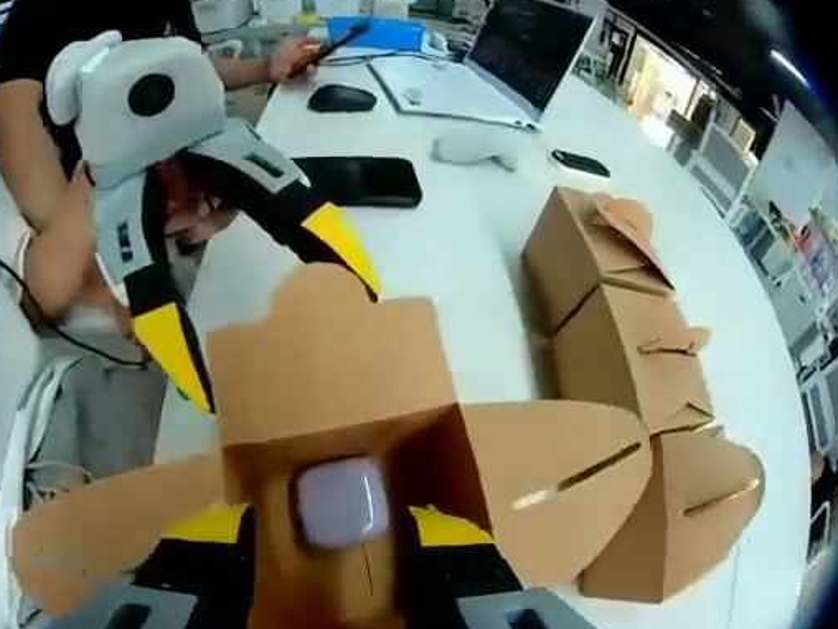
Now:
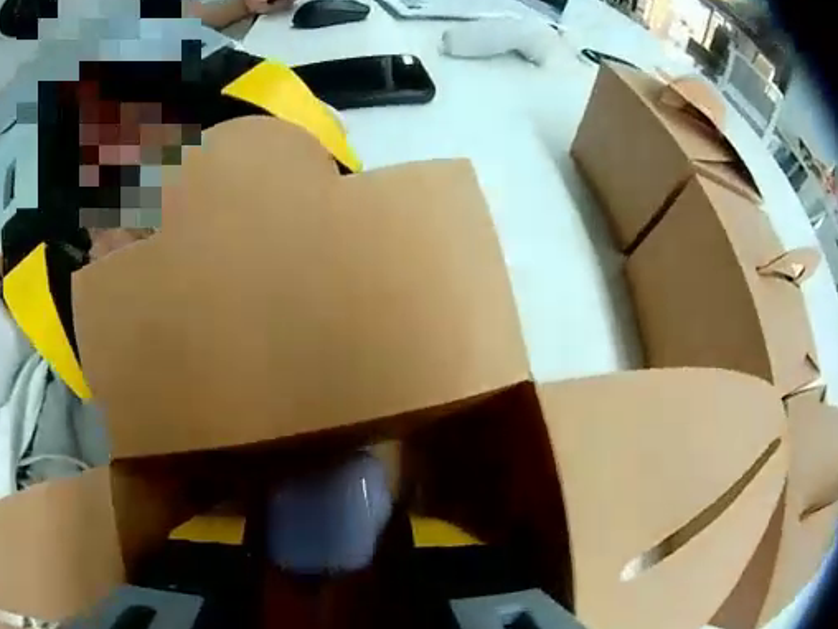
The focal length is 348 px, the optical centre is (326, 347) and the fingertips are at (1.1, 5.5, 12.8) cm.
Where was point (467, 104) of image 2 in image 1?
[446, 209]
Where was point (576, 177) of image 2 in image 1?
[522, 275]
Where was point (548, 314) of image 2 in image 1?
[483, 379]
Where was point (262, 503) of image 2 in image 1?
[291, 489]
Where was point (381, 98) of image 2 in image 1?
[379, 200]
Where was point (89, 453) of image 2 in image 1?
[94, 464]
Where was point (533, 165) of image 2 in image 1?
[489, 265]
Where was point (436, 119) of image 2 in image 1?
[419, 221]
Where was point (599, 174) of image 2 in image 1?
[540, 272]
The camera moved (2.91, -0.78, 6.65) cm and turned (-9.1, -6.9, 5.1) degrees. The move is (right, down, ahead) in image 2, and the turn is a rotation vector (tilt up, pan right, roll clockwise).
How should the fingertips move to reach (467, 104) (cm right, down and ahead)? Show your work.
Same point in image 1: (446, 209)
Lens distortion: too large to triangulate
Estimated depth: about 20.1 cm
Right of the camera: about 10.8 cm
Down from the camera: about -18.5 cm
From the fingertips = (right, down, depth) - fingertips = (10.8, -18.5, 20.1) - (1.1, 5.5, 12.8) = (9.7, -24.0, 7.3) cm
Is that point where the fingertips would close? no
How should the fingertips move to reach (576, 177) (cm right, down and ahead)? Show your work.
Same point in image 1: (522, 275)
Lens distortion: too large to triangulate
Estimated depth: about 16.5 cm
Right of the camera: about 16.5 cm
Down from the camera: about -11.3 cm
From the fingertips = (right, down, depth) - fingertips = (16.5, -11.3, 16.5) - (1.1, 5.5, 12.8) = (15.4, -16.8, 3.7) cm
Is that point where the fingertips would close? no
